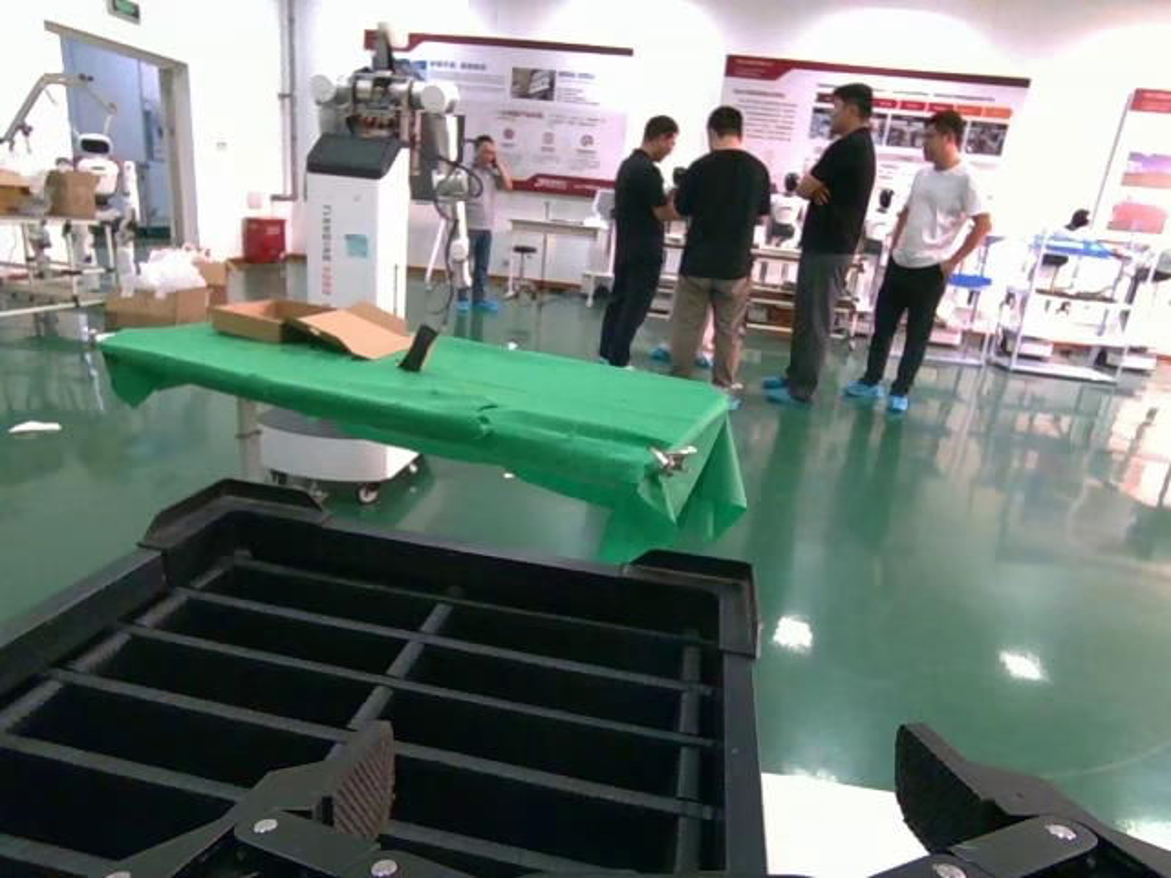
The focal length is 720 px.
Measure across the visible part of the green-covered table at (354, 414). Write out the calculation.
Actual size ≈ 101.9 cm
Edge pixels: (109, 368), (744, 489)
Size in pixels = √((744 - 109)² + (489 - 368)²) = 646 px
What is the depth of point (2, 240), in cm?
465.5
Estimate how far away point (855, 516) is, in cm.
284.3
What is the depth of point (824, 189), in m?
3.54
